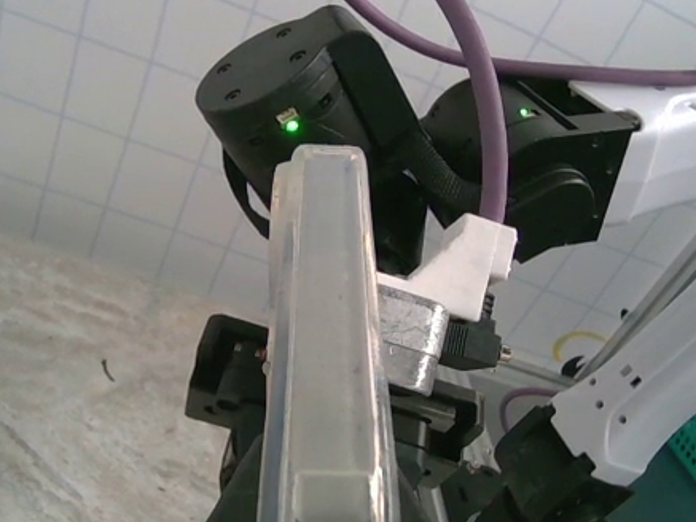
depth to the spot at pixel (414, 349) - 15 cm
the spot at pixel (150, 335) camera depth - 58 cm
estimated depth of the spot at pixel (502, 319) - 81 cm
range to the spot at pixel (539, 27) - 63 cm
depth reading for the spot at pixel (464, 290) - 16 cm
